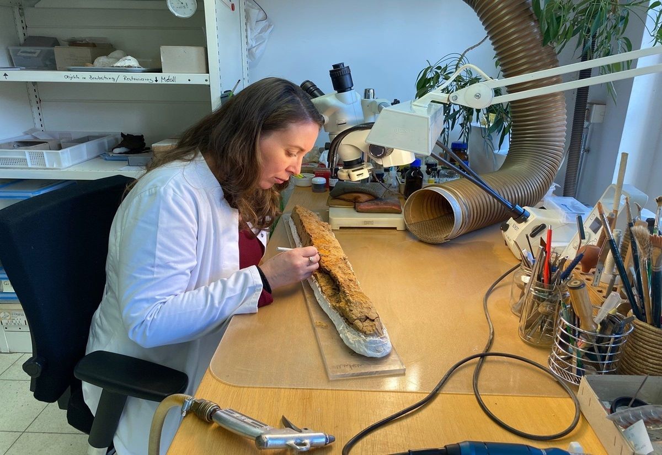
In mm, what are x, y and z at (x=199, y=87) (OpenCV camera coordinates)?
(-648, -693, 2150)

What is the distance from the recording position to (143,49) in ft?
6.93

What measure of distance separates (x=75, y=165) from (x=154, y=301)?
1.33 metres

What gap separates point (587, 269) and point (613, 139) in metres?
1.03

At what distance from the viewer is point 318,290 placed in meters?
1.00

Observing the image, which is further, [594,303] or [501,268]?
[501,268]

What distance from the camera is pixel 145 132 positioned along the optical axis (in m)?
2.25

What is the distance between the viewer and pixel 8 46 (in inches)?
79.4

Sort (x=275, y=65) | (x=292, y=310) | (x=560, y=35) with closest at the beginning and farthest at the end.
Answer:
(x=292, y=310) → (x=560, y=35) → (x=275, y=65)

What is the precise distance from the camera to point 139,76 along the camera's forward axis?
1696mm

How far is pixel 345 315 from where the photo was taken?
0.87m

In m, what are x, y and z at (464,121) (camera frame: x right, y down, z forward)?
(0.57, -0.46, 1.86)

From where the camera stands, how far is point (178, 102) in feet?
7.20

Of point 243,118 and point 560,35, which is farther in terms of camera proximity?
point 560,35

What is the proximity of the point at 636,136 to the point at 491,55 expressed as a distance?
0.76 metres

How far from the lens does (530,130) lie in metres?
1.49

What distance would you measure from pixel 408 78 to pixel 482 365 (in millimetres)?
1712

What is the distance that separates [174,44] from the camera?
2.11 m

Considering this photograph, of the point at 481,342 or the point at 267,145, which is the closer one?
the point at 481,342

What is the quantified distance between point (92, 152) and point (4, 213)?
1.27 meters

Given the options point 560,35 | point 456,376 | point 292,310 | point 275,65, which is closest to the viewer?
point 456,376

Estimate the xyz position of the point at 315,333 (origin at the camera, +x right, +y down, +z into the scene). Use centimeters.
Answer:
(-3, 21, 87)

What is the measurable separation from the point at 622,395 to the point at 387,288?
51cm
